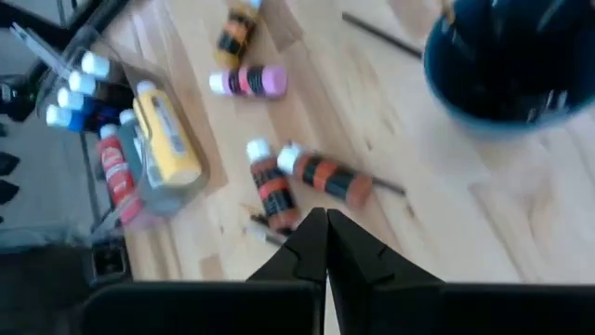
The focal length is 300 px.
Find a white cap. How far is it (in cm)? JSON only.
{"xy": [257, 148], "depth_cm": 34.1}
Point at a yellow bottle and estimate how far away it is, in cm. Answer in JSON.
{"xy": [177, 159], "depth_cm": 37.8}
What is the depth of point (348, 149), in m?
0.32
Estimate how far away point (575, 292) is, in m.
0.04
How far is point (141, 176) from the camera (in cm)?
40.3
